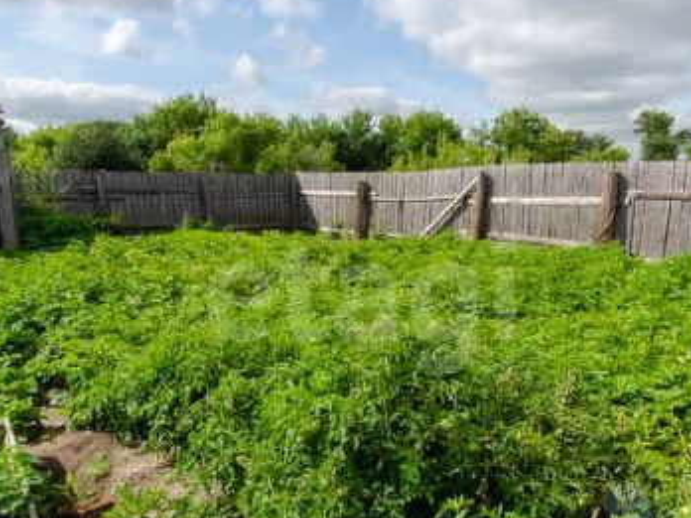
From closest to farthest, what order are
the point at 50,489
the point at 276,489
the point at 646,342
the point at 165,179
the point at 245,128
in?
1. the point at 276,489
2. the point at 50,489
3. the point at 646,342
4. the point at 165,179
5. the point at 245,128

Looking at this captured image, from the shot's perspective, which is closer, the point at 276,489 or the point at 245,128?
the point at 276,489

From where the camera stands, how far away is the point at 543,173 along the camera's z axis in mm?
11316

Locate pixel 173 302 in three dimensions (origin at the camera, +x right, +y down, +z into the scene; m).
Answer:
(-1.77, 0.49, 6.38)

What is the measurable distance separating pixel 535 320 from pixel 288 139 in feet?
107

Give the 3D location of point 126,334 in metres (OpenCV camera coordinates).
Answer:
(-1.86, 0.67, 5.23)

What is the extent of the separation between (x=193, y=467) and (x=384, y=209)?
1253 centimetres

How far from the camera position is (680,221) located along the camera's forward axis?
9.29 metres

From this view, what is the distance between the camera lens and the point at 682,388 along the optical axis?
360 centimetres

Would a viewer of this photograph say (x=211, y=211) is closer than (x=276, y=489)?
No

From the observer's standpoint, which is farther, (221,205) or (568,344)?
(221,205)

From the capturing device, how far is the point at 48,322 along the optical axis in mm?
6126

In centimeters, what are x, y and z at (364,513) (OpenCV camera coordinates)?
(9, 119, 272)

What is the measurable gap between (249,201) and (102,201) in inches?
157

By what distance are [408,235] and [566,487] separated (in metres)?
11.8

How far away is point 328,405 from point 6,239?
10.7 m

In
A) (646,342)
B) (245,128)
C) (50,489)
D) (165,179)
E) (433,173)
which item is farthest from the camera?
(245,128)

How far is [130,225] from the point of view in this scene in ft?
53.1

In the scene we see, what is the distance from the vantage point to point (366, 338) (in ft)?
12.5

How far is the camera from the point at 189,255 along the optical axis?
387 inches

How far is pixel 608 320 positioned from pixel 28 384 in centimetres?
482

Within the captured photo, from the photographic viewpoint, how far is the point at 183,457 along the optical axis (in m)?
3.52

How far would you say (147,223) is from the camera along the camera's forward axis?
53.9ft
